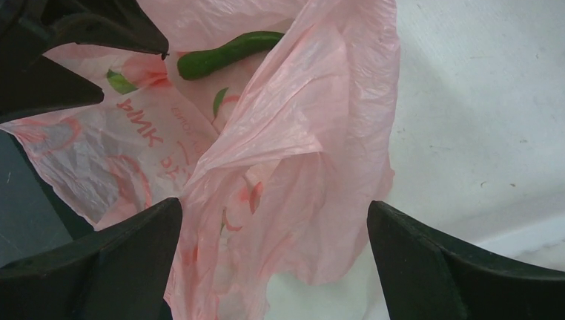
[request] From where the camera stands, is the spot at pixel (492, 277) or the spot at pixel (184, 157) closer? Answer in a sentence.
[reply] That's the spot at pixel (492, 277).
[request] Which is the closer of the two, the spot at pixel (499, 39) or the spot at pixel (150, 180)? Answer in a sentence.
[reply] The spot at pixel (150, 180) is in front.
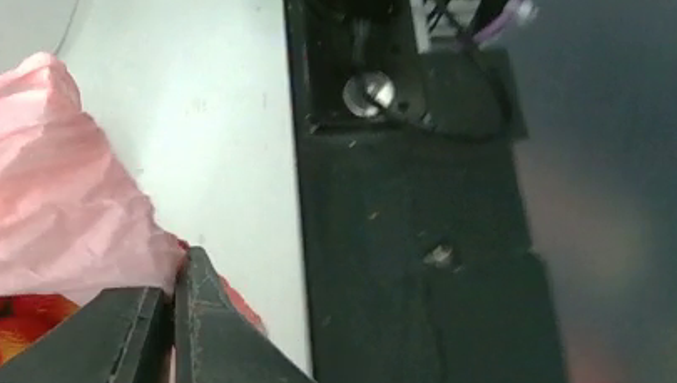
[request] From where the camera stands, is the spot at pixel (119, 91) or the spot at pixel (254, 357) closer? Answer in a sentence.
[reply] That's the spot at pixel (254, 357).
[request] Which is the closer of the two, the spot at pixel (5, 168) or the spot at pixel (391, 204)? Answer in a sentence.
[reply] The spot at pixel (5, 168) is in front.
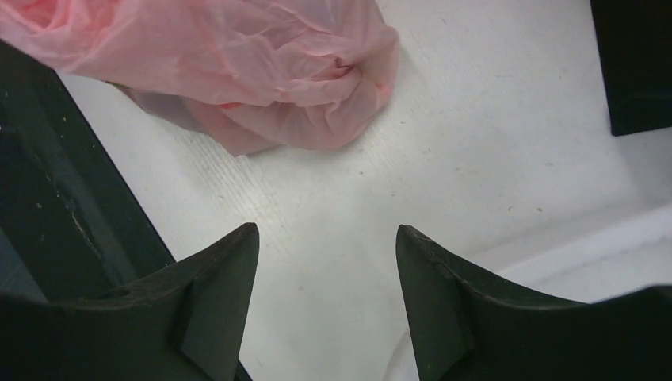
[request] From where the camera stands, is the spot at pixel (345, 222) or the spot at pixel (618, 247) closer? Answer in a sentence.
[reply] That's the spot at pixel (618, 247).
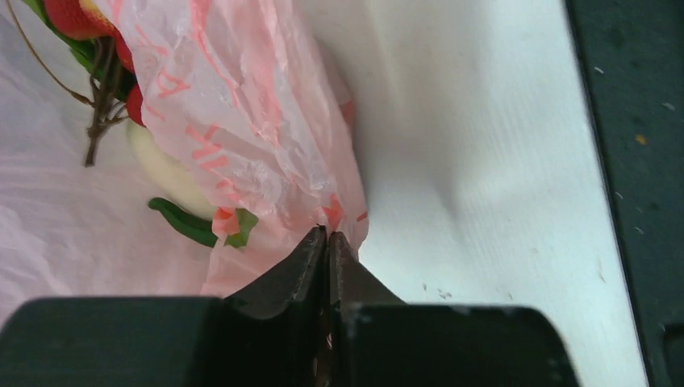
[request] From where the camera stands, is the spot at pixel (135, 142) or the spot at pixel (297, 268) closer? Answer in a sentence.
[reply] That's the spot at pixel (297, 268).
